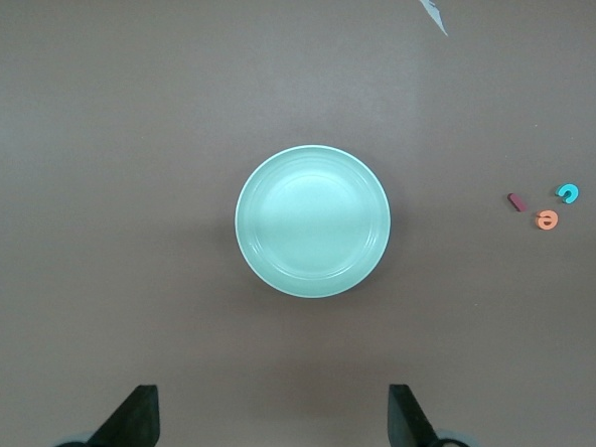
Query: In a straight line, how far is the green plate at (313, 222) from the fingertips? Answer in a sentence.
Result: The green plate at (313, 222) lies roughly 0.365 m from the fingertips.
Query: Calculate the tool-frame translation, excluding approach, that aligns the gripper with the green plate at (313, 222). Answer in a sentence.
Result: The in-plane displacement from the gripper axis to the green plate at (313, 222) amounts to 0.029 m right and 0.061 m up.
